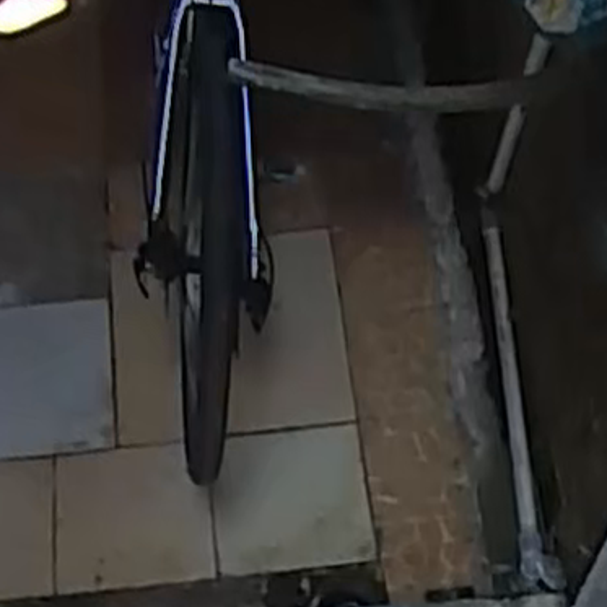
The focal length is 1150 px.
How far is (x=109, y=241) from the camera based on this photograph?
2.409 m

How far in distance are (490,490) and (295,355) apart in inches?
16.98

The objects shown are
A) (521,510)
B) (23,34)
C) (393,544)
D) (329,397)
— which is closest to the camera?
(521,510)

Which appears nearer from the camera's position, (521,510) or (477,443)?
(521,510)

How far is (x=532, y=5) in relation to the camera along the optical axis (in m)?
0.581

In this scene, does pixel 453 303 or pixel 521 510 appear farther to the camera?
pixel 453 303

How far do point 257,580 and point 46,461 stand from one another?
437 millimetres

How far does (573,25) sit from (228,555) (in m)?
1.431

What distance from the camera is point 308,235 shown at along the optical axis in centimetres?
225.8

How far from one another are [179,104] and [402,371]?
60.2cm

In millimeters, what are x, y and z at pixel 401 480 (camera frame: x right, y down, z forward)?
(161, 293, 1881)

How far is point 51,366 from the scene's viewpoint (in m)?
2.092

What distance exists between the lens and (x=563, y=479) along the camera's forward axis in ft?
5.035

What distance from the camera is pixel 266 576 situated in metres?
1.806

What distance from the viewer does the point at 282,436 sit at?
199.1 cm

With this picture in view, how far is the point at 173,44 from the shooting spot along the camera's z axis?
1.999 m

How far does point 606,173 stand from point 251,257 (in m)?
0.573

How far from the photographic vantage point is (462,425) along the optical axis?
1.963 m

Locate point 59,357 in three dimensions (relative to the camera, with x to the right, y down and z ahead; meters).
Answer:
(-0.443, 0.099, 2.104)

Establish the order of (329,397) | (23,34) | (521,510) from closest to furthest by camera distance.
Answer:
(521,510)
(329,397)
(23,34)

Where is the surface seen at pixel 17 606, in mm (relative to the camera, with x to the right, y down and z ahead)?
(-462, 487, 1832)

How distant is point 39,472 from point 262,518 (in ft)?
1.286

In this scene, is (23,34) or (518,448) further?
(23,34)
